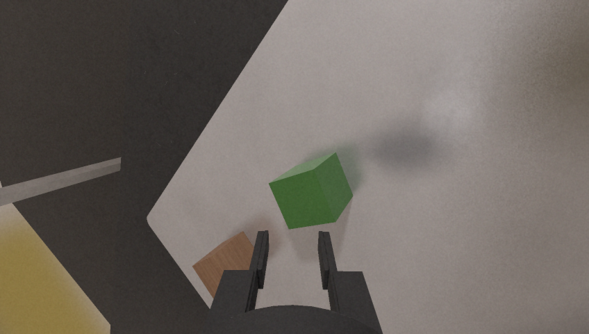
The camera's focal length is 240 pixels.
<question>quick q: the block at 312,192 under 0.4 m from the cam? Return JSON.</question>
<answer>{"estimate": true}</answer>
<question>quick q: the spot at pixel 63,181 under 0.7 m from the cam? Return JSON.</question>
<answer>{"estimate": false}</answer>
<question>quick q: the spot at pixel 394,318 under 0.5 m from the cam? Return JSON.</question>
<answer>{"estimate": true}</answer>
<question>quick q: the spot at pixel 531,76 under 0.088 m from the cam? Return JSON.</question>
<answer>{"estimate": false}</answer>
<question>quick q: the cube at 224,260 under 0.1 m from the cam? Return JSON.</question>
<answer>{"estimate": false}</answer>
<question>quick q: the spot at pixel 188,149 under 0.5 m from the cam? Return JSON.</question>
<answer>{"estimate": true}</answer>
